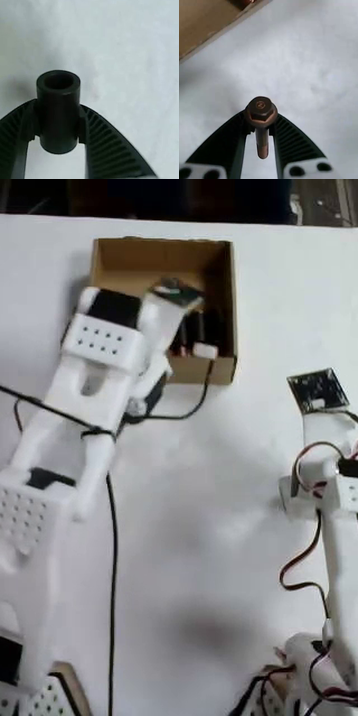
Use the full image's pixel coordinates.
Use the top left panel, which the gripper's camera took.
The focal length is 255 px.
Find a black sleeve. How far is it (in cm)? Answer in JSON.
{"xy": [59, 107], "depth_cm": 11.3}
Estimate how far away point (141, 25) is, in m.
0.137
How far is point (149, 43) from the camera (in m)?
0.139
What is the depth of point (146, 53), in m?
0.140
